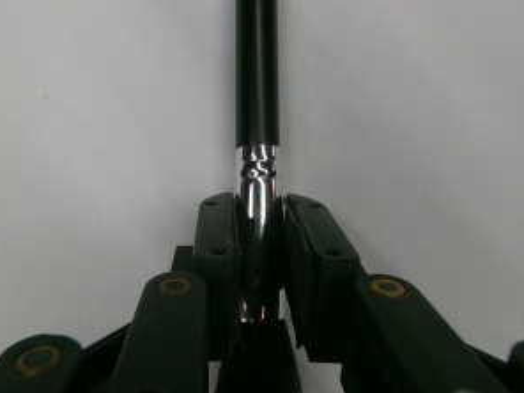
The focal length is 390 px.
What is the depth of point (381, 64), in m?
0.112
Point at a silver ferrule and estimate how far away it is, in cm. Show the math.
Location: (259, 202)
Edge pixels: (257, 145), (262, 320)
Apparent size = sqrt((262 - 257)^2 + (320 - 145)^2) = 175 px
True size: about 3.9 cm
Depth = focal length * true size / apparent size = 390 * 3.9 / 175 = 8.7 cm
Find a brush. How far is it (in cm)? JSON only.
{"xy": [259, 388], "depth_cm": 8.1}
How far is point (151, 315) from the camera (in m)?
0.061
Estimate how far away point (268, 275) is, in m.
0.085
